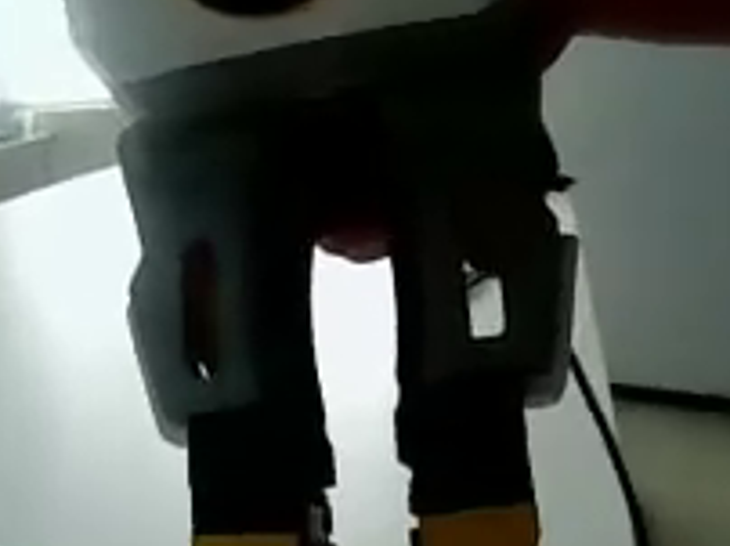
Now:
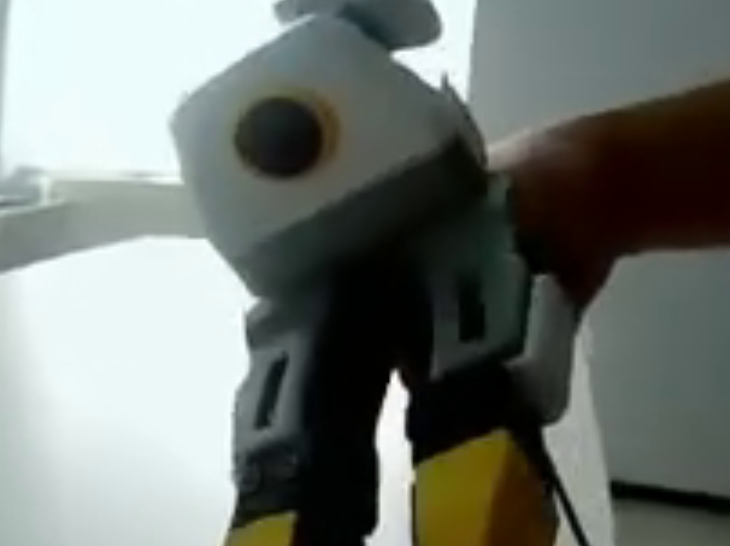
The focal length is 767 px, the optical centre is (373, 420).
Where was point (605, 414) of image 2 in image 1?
[603, 317]
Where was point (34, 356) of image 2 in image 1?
[22, 286]
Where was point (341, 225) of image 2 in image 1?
moved
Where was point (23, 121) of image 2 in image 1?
[0, 58]
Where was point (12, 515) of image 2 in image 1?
[4, 447]
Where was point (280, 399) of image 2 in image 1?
moved
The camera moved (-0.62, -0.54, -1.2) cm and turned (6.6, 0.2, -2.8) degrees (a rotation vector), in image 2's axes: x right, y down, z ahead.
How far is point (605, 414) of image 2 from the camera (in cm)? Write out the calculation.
Match in image 1: (603, 317)
Lens distortion: too large to triangulate
Depth ≈ 243.0 cm
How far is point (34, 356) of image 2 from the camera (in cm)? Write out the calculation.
Match in image 1: (22, 286)
Lens distortion: too large to triangulate
Depth ≈ 94.1 cm
